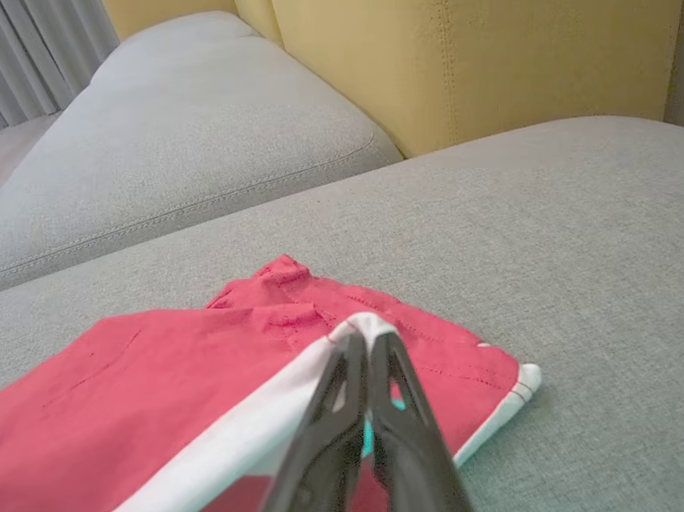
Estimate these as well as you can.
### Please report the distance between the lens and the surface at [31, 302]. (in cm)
The surface at [31, 302] sits about 33.4 cm away.

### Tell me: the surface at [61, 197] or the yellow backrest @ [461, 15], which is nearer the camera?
I'd say the yellow backrest @ [461, 15].

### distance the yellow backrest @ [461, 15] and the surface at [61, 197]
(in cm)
~48.4 cm

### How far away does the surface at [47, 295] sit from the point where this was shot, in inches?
Maybe 13.4 in.

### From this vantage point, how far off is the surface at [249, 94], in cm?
The surface at [249, 94] sits about 78.5 cm away.

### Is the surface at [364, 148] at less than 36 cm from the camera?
Nope.

